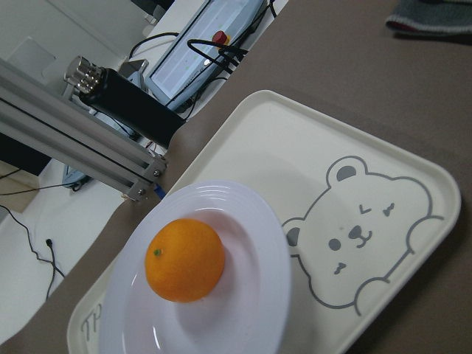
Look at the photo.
Measured across, the orange at (184, 261) comes to 67 millimetres.
The orange at (184, 261) appears at a camera distance of 274 millimetres.
The distance between the lens and the round plate at (241, 317) is 281 millimetres.
The Euclidean distance from the tray at (364, 209) to the orange at (184, 261) measures 148 millimetres.
